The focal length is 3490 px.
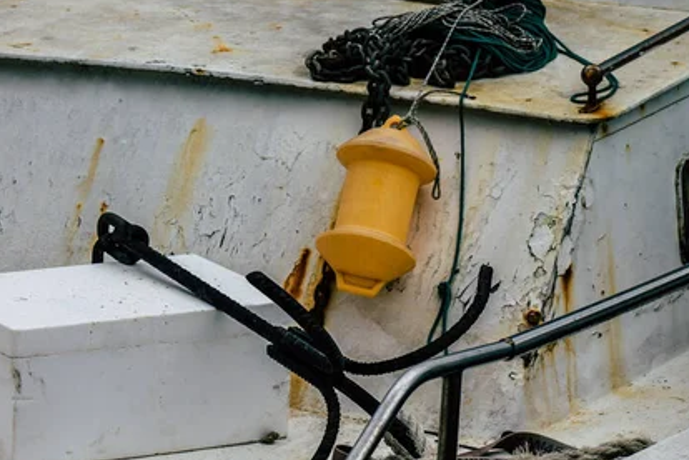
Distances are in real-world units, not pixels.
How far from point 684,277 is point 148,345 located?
1.34m

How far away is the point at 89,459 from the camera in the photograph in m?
7.13

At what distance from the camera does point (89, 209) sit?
28.1 ft

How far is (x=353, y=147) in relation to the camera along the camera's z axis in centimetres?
769

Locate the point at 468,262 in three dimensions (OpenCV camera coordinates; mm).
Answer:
(277, 73, 7807)

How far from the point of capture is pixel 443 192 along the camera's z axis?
7949 mm

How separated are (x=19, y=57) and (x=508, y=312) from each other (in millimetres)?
1674

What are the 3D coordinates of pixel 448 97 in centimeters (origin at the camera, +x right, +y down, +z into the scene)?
(24, -30, 801)

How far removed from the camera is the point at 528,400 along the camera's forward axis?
7609 mm

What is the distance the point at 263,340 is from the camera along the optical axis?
7.33 m

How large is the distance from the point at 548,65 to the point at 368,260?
3.53 feet

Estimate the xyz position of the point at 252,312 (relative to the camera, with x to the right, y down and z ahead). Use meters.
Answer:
(-0.19, 0.17, 7.25)

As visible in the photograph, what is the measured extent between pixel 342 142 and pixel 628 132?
2.18ft

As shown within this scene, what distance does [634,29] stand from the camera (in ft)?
29.3

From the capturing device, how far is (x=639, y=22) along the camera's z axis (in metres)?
9.04

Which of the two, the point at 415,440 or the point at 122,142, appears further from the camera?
the point at 122,142

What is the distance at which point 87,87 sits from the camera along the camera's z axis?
8673 mm

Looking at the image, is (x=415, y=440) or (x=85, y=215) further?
(x=85, y=215)

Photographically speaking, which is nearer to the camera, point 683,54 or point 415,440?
point 415,440

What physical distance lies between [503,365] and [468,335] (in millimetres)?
153

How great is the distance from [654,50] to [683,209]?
526 mm
